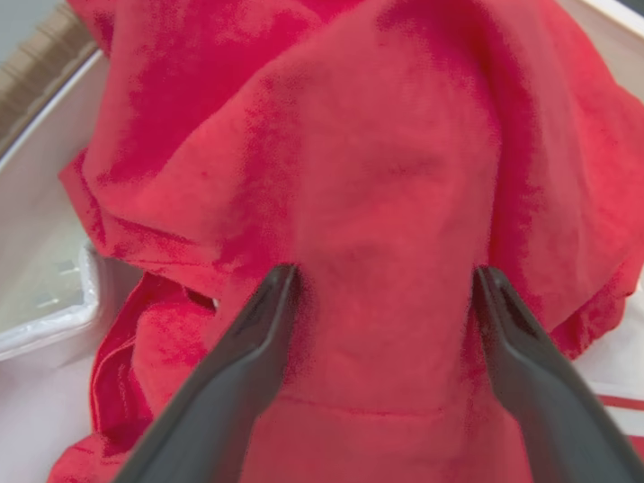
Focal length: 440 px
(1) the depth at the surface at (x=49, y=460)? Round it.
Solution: approximately 16 centimeters
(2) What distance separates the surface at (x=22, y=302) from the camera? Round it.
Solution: approximately 14 centimeters
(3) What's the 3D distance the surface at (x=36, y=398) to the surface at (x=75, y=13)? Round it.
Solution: approximately 12 centimeters
